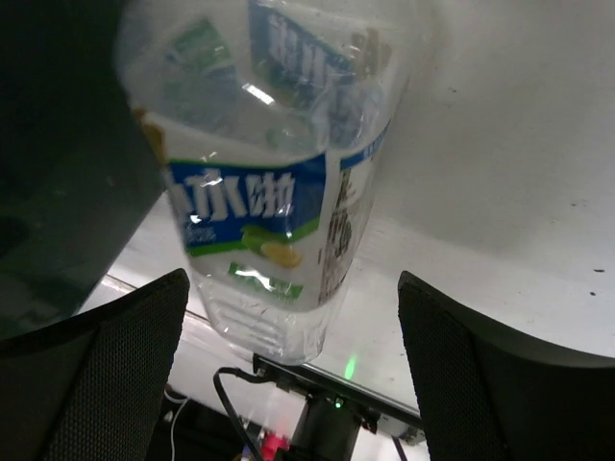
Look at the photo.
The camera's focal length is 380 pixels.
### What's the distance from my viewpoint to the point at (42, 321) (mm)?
about 133 millimeters

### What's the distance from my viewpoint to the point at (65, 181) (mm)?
about 124 millimeters

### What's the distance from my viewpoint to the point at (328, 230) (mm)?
about 97 millimeters

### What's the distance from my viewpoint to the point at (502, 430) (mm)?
about 68 millimeters

